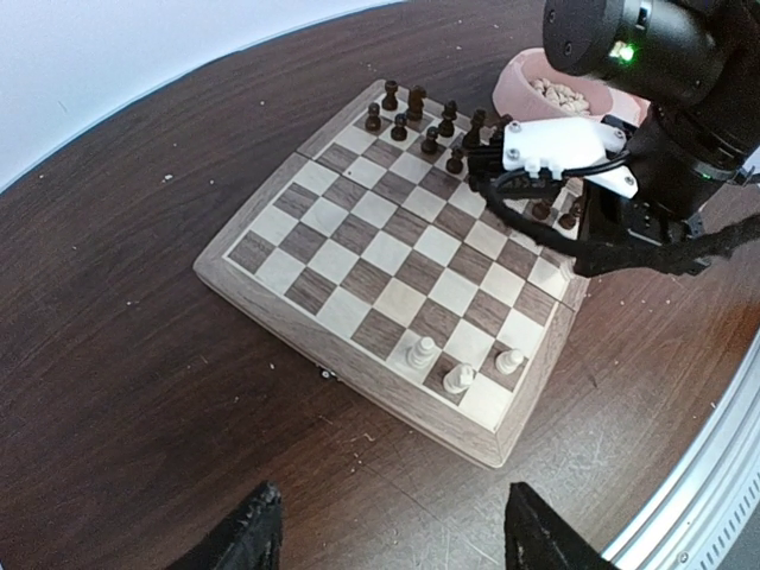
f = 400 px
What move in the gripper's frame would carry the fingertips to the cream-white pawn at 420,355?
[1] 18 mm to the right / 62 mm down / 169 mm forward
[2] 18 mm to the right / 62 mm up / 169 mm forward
1
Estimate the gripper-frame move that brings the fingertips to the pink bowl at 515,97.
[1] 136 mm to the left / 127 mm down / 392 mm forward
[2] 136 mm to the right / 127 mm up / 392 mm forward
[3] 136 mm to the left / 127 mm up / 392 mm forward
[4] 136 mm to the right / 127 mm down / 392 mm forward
2
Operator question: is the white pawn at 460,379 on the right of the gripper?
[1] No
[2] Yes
2
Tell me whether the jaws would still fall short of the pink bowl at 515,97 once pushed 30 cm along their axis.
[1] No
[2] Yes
2
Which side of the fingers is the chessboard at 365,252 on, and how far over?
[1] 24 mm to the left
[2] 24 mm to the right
1
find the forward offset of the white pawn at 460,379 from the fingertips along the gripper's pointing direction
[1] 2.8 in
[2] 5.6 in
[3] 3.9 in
2
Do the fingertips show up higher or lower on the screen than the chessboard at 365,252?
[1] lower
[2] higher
1
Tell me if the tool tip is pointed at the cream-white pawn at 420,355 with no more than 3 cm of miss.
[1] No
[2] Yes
1
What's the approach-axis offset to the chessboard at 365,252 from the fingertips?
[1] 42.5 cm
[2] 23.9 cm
2
